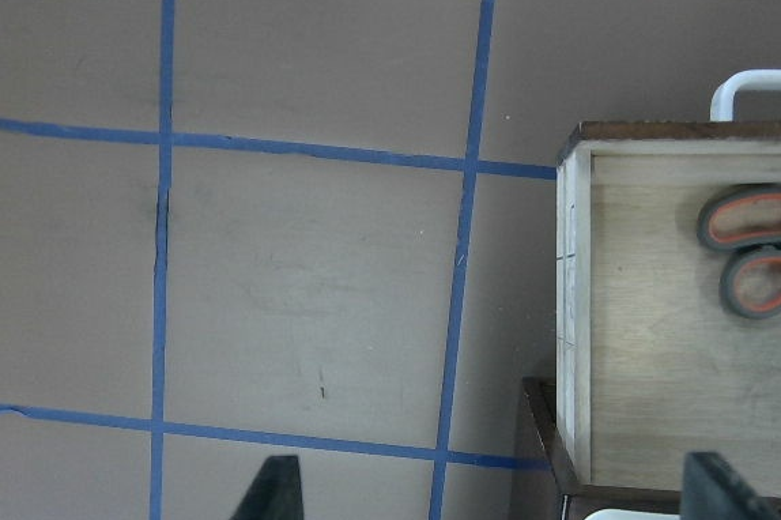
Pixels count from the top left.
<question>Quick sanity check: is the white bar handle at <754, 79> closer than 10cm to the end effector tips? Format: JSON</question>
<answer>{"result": false}</answer>
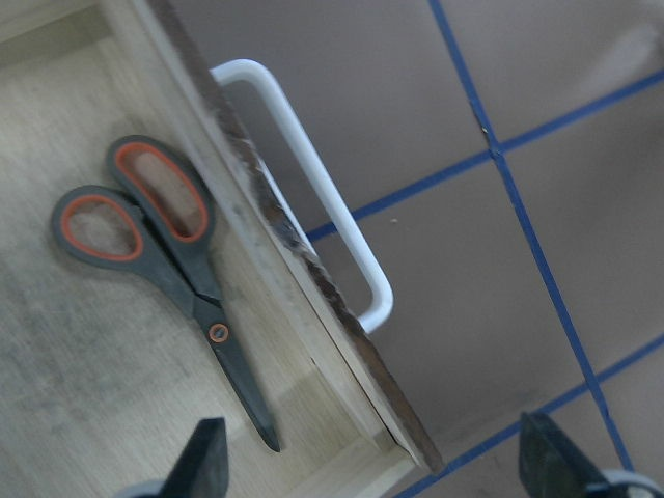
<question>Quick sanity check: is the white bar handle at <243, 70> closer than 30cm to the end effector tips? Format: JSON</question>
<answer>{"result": true}</answer>
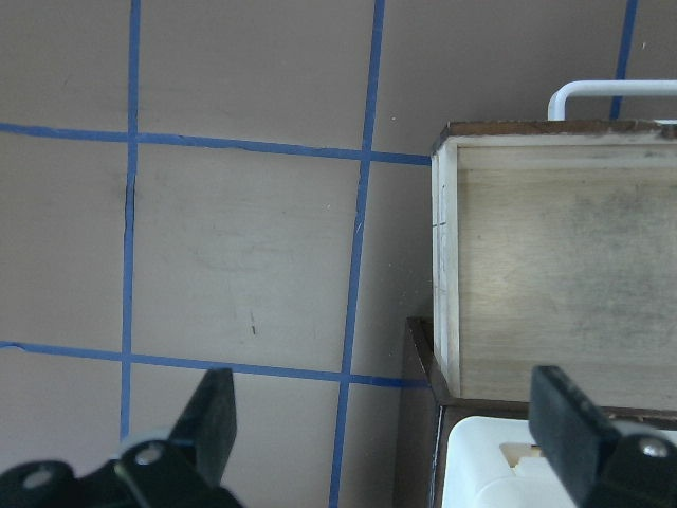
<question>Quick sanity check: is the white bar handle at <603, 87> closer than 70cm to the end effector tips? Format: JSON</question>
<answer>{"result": true}</answer>
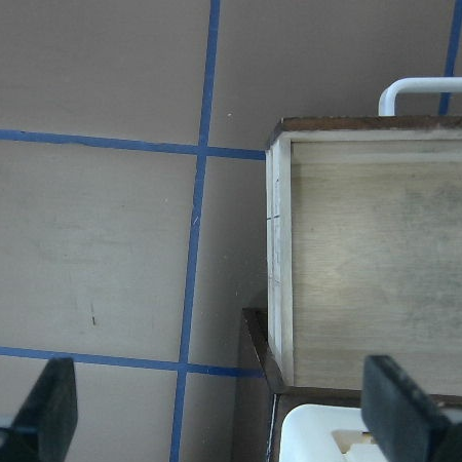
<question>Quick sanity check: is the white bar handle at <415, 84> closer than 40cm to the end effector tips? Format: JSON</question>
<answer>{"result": true}</answer>
